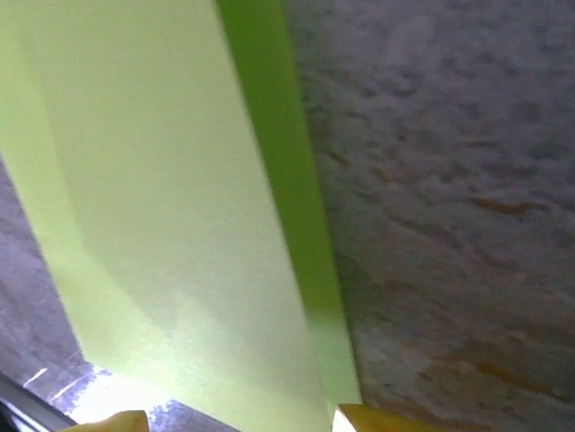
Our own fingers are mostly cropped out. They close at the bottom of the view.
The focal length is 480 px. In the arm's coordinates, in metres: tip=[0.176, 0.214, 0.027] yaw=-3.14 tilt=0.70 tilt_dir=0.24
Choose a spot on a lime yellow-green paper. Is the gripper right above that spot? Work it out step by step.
Lime yellow-green paper: at (147, 129)
Spot straight below the gripper: (284, 383)
Gap right in the picture ≈ -0.033 m
Gap up in the picture ≈ 0.051 m
Picture right, in the arm's axes = (cos(yaw), sin(yaw)) = (cos(-3.14), sin(-3.14)) = (-1.000, -0.002)
Picture up, in the arm's axes = (-sin(yaw), cos(yaw)) = (0.002, -1.000)
Move = gap right · picture right + gap up · picture up = -0.033 · (-1.000, -0.002) + 0.051 · (0.002, -1.000) = (0.033, -0.051) m
Target = tip + move = (0.176, 0.214) + (0.033, -0.051) = (0.209, 0.163) m
Distance to move = √(0.033² + (-0.051)²) = 0.061 m
Lined up (within 0.02 m)? 0.061 ≥ 0.02, so no
